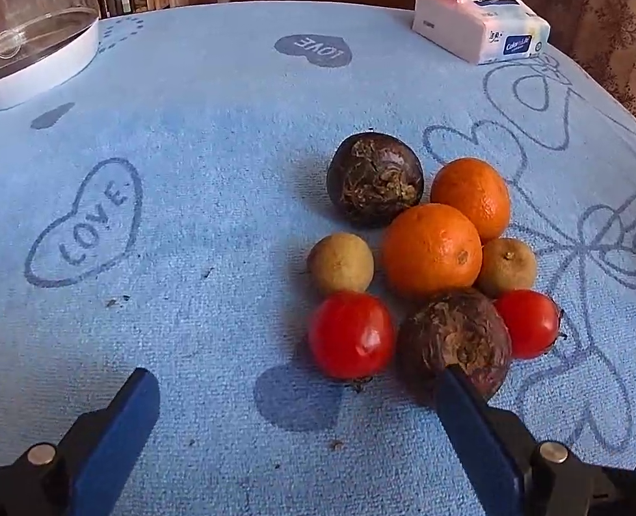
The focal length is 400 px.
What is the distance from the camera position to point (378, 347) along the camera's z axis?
12.2 centimetres

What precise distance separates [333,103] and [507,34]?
214 mm

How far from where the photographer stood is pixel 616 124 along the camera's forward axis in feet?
0.93

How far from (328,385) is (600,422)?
11.5cm

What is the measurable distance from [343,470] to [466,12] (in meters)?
0.36

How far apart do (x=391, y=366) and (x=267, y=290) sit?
0.06m

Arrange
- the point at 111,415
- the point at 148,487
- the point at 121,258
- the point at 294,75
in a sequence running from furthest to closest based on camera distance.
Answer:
the point at 294,75, the point at 121,258, the point at 148,487, the point at 111,415

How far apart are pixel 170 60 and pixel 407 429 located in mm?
305

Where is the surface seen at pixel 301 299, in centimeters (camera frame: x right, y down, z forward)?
(-0.6, 1.6, 15.3)

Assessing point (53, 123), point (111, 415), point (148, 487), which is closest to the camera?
point (111, 415)

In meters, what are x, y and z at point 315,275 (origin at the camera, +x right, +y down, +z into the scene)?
(-0.001, 0.006, 0.144)

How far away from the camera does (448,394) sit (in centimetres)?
10.2

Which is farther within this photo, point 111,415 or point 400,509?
point 400,509

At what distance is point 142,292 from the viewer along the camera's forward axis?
0.488 feet

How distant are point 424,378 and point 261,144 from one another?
5.86 inches

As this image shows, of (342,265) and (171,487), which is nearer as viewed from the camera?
(171,487)

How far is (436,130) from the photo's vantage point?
23.2 cm

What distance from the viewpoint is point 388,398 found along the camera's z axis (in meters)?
0.13

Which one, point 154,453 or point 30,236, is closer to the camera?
point 154,453

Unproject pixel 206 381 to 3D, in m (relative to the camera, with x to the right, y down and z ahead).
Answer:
(-0.038, 0.042, 0.129)

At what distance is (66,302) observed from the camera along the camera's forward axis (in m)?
0.14

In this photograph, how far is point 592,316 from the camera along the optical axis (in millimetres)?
155

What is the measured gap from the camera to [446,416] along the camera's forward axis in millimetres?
103
